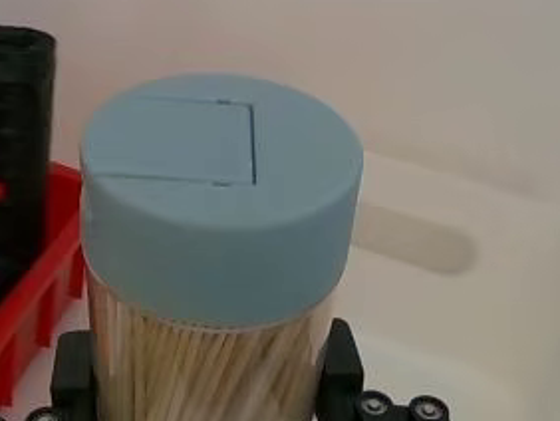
narrower than 3cm, the light blue lid at (221, 179)?
Answer: no
